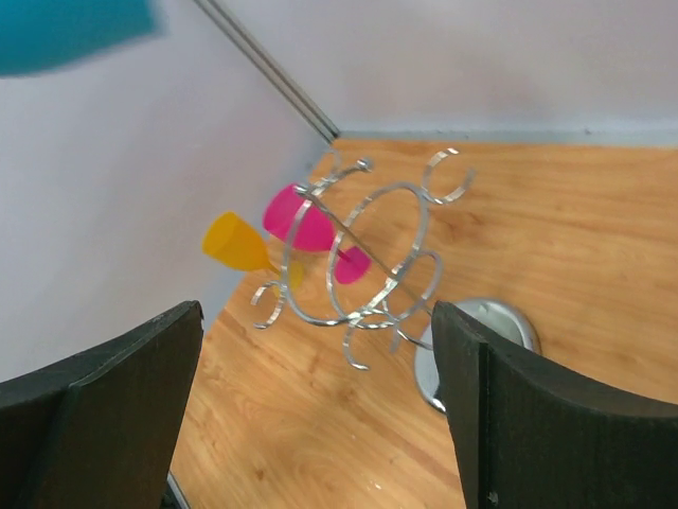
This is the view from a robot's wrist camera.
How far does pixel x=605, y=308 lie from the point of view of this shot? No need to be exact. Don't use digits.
Forty-seven centimetres
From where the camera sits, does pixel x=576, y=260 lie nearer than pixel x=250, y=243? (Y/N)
Y
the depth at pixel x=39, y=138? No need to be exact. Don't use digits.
Seventy-three centimetres
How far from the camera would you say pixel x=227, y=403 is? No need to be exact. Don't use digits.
Seventy-six centimetres
